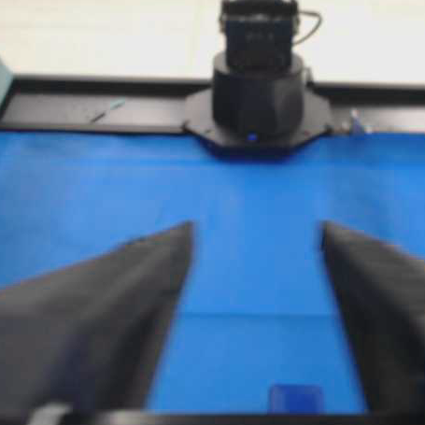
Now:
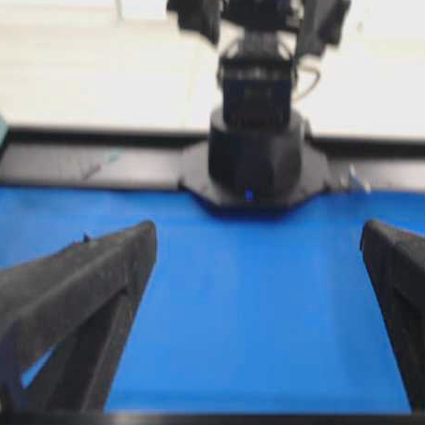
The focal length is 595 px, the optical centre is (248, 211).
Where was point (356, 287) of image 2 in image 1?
[356, 223]
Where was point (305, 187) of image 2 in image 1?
[307, 129]
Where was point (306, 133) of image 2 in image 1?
[309, 79]
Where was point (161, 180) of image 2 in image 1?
[166, 125]
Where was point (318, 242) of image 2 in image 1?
[320, 182]
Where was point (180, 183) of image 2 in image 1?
[185, 127]
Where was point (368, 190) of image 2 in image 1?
[369, 132]
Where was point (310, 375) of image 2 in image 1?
[311, 301]
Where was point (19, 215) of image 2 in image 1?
[27, 158]
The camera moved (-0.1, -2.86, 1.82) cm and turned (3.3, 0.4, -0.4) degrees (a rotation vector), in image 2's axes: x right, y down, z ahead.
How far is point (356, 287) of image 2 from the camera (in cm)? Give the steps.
Match in image 1: (356, 223)
Lens distortion: small
Without the rotation = (356, 223) rotated by (-3.3, -0.4, 0.4) degrees = (352, 258)
Parallax in y = 258 − 287 = -29 px
Pixels from centre = 258 − 211 = 47 px
Depth = (focal length × move down − pixels from centre × move ahead) / parallax = (595 × (-2.86) − 47 × 1.82) / (-29) = (-1701.7 − 85.54) / (-29) = -1787.24 / (-29) = 61.6 cm
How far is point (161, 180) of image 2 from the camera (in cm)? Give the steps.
Match in image 1: (166, 125)
Lens distortion: small
Without the rotation = (166, 125) rotated by (-3.3, -0.4, 0.4) degrees = (163, 159)
Parallax in y = 159 − 180 = -21 px
Pixels from centre = 159 − 211 = -52 px
Depth = (focal length × move down − pixels from centre × move ahead) / parallax = (595 × (-2.86) − (-52) × 1.82) / (-21) = (-1701.7 − (-94.64)) / (-21) = -1607.06 / (-21) = 76.5 cm
